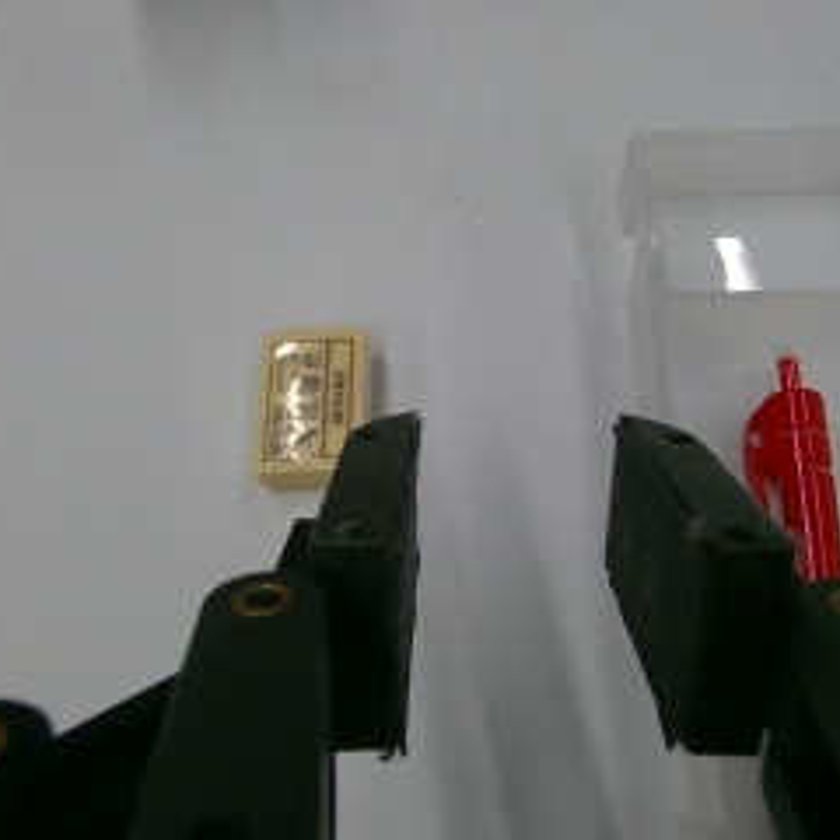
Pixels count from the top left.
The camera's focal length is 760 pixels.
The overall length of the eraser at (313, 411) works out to 34 mm.
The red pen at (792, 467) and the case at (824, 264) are 59 mm apart.
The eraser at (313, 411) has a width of 23 mm.
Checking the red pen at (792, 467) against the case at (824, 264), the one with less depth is the red pen.
